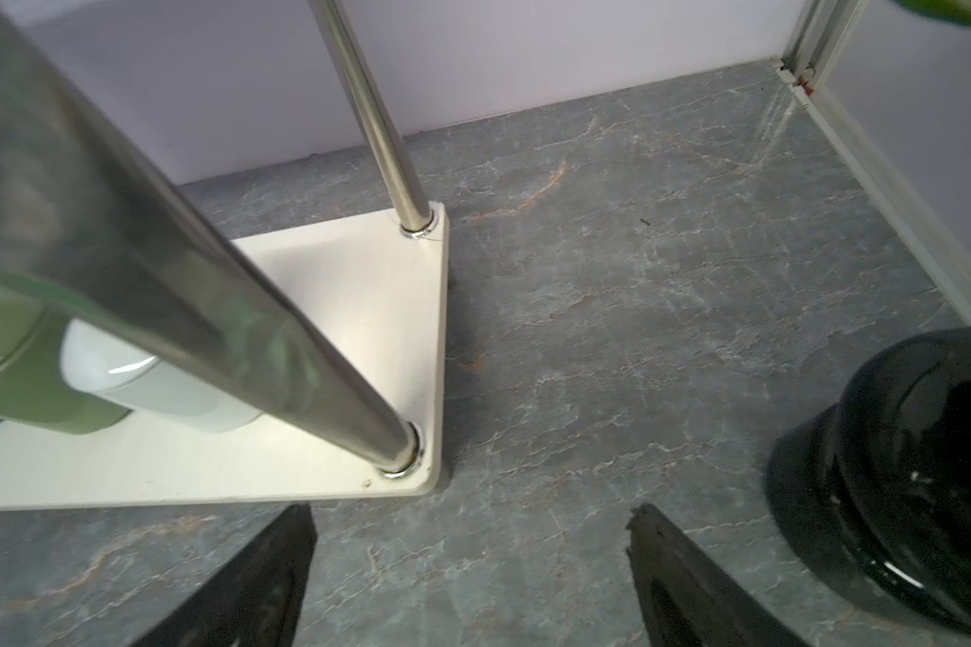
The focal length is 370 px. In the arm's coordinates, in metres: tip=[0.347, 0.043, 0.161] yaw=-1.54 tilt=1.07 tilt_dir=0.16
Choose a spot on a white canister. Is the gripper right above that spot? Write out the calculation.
White canister: at (107, 368)
Spot straight below the gripper: (527, 560)
Gap right in the image: about -0.169 m
Gap up in the image: about 0.063 m
Image right, in the arm's axes = (cos(yaw), sin(yaw)) = (cos(-1.54), sin(-1.54)) = (0.031, -1.000)
Image up, in the arm's axes = (-sin(yaw), cos(yaw)) = (1.000, 0.031)
Move = gap right * image right + gap up * image up = -0.169 * (0.031, -1.000) + 0.063 * (1.000, 0.031) = (0.058, 0.171) m
Target = tip + move = (0.347, 0.043) + (0.058, 0.171) = (0.405, 0.214) m
Length of the move = sqrt(0.058^2 + 0.171^2) = 0.181 m
Lined up (within 0.02 m)? 0.181 >= 0.02, so no
